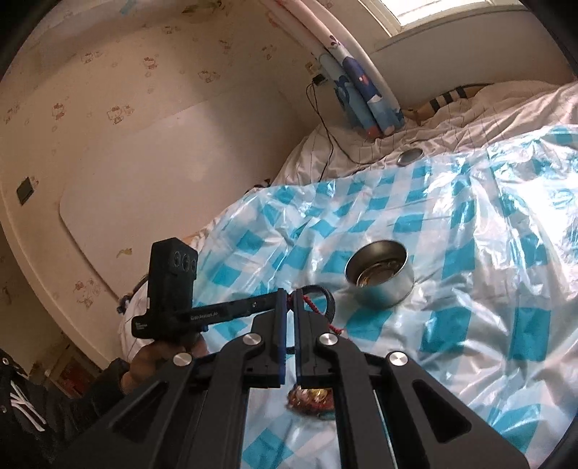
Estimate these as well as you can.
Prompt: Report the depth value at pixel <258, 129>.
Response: ~107.3 cm

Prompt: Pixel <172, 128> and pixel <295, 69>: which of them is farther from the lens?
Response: Pixel <295, 69>

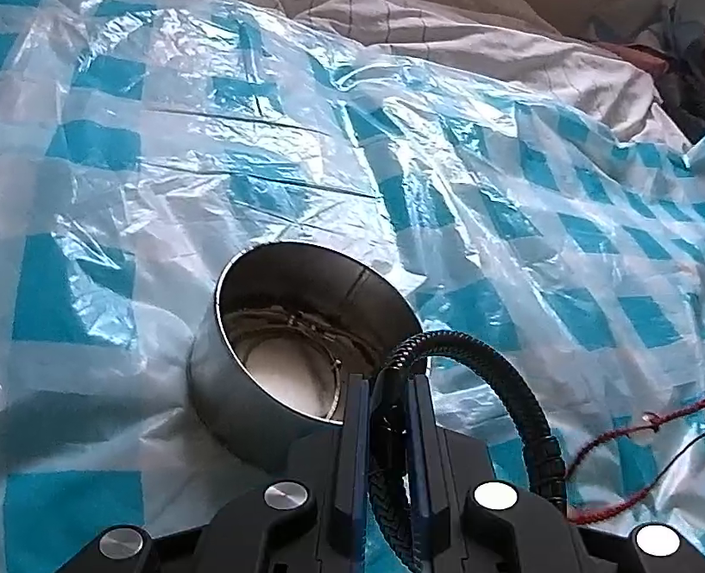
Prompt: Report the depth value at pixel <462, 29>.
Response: ~70.3 cm

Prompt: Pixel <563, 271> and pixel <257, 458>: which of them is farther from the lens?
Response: Pixel <563, 271>

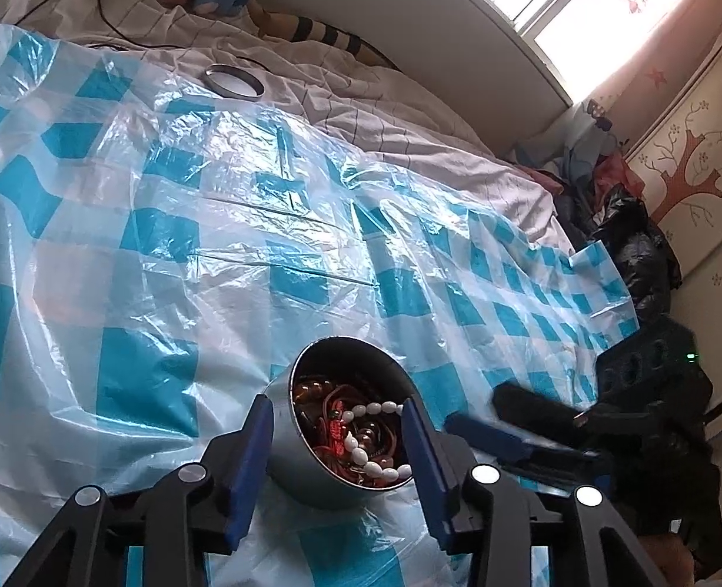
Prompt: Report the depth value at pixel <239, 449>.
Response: ~8.8 cm

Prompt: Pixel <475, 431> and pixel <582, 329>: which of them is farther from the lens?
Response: Pixel <582, 329>

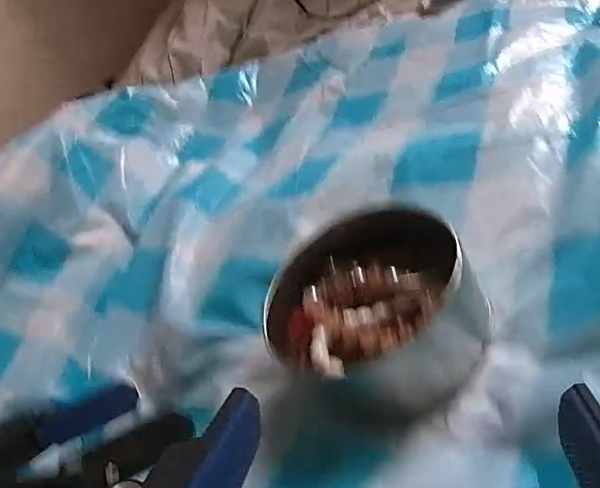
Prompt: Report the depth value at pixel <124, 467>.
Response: ~15.1 cm

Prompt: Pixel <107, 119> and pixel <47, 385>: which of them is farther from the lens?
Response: Pixel <107, 119>

